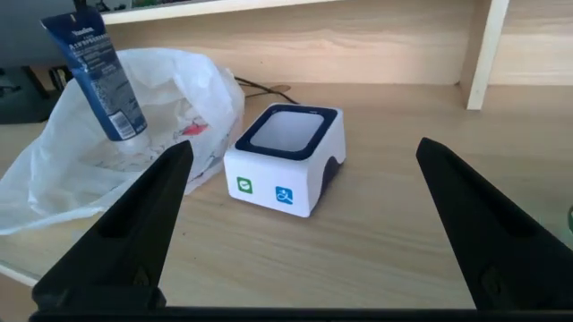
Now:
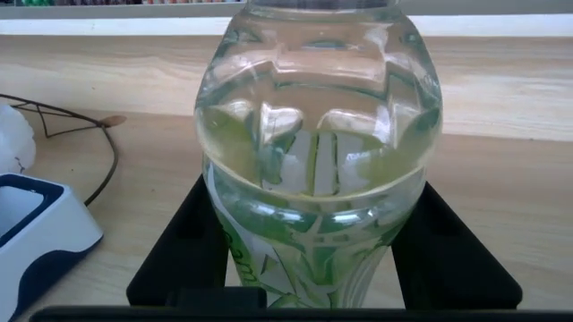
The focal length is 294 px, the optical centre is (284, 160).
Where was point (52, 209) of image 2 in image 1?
[336, 124]
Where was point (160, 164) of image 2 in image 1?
[348, 114]
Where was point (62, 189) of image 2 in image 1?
[335, 111]
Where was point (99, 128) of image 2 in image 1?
[272, 93]
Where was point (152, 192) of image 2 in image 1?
[358, 132]
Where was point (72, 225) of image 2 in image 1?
[339, 141]
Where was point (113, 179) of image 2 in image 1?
hidden
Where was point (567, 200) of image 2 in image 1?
out of view
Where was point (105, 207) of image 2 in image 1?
hidden
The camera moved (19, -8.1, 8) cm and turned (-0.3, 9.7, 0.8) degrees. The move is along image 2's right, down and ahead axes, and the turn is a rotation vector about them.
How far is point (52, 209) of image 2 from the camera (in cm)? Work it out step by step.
Same point in image 1: (336, 124)
Lens distortion: small
With the camera's turn undone = (336, 124) rotated by (0.3, -9.7, -0.8) degrees = (285, 123)
Shift in x = 285 - 52 = 233 px
Pixels from centre = 285 - 284 = 1 px
Depth = (focal length * move right - pixels from centre * move ahead) / shift = (294 * 19 - 1 * 8) / 233 = (5586 - 8) / 233 = 5578 / 233 = 23.9 cm
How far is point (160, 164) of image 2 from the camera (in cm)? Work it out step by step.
Same point in image 1: (348, 114)
Lens distortion: small
With the camera's turn undone = (348, 114) rotated by (0.3, -9.7, -0.8) degrees = (297, 113)
Shift in x = 297 - 160 = 137 px
Pixels from centre = 297 - 284 = 13 px
Depth = (focal length * move right - pixels from centre * move ahead) / shift = (294 * 19 - 13 * 8) / 137 = (5586 - 104) / 137 = 5482 / 137 = 40.0 cm
